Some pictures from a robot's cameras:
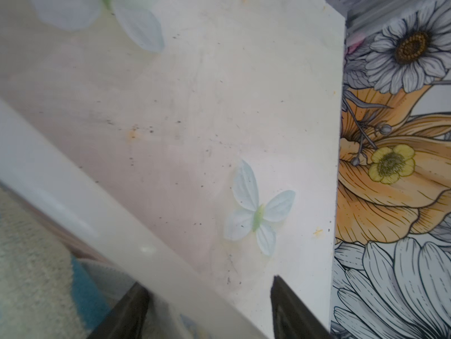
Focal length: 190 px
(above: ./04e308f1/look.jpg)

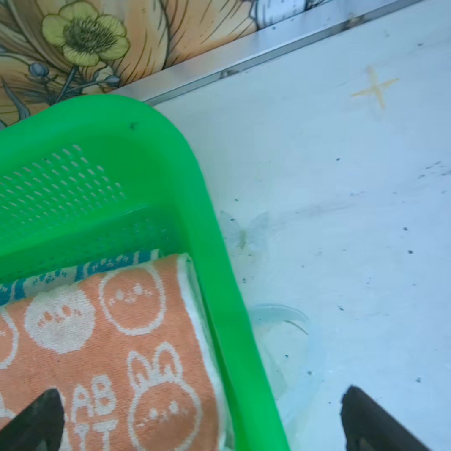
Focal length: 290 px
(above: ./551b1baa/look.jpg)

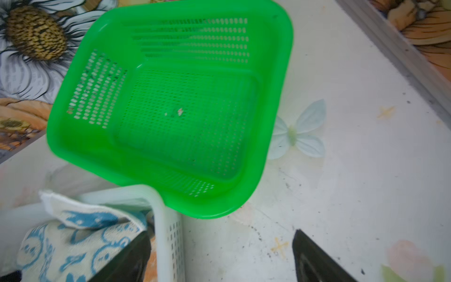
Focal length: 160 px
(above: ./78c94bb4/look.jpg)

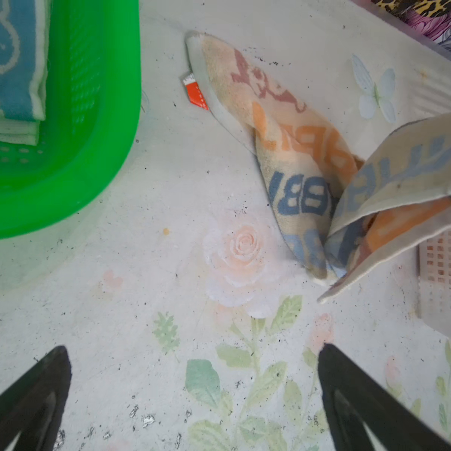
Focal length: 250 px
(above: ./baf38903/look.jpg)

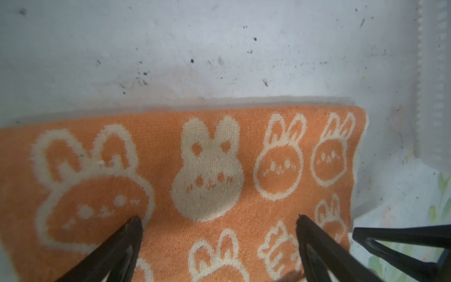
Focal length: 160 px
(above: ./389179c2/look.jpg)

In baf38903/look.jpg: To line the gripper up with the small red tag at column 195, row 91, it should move 0.3 cm right and 7.9 cm up.
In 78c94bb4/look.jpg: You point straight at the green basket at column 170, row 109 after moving 10.0 cm left and 0.8 cm up.
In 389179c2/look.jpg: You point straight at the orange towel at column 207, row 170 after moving 0.7 cm left and 2.1 cm up.
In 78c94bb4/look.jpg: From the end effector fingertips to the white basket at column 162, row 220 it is 10.6 cm.
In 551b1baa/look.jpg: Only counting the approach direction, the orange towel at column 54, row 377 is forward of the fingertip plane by 7.9 cm.
